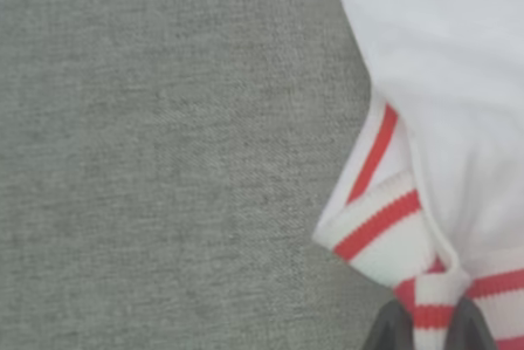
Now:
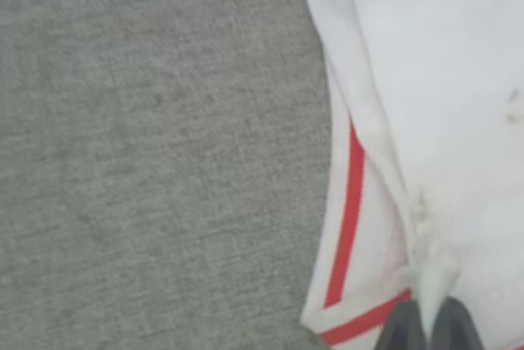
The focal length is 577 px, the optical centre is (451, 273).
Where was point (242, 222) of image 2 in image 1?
[322, 311]
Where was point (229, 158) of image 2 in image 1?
[318, 253]
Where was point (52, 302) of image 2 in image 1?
out of view
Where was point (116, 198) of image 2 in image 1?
[219, 279]
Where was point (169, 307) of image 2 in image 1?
out of view
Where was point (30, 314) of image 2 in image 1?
out of view
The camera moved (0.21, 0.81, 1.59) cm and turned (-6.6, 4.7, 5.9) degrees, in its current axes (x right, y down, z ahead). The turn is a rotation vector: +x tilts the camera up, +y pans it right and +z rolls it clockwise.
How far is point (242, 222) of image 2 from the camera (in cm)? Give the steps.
Match in image 1: (322, 311)
Lens distortion: small
Corrected for the turn = (322, 311) rotated by (6.6, -4.7, -5.9) degrees = (273, 260)
Shift in y = 260 - 222 = 38 px
Pixels from centre = 260 - 273 = -13 px
Depth = (focal length * move down - pixels from centre * move ahead) / shift = (577 * 0.81 - (-13) * 1.59) / 38 = (467.37 - (-20.67)) / 38 = 488.04 / 38 = 12.8 cm
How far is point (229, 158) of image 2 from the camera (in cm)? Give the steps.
Match in image 1: (318, 253)
Lens distortion: small
Corrected for the turn = (318, 253) rotated by (6.6, -4.7, -5.9) degrees = (261, 202)
Shift in y = 202 - 158 = 44 px
Pixels from centre = 202 - 273 = -71 px
Depth = (focal length * move down - pixels from centre * move ahead) / shift = (577 * 0.81 - (-71) * 1.59) / 44 = (467.37 - (-112.89)) / 44 = 580.26 / 44 = 13.2 cm
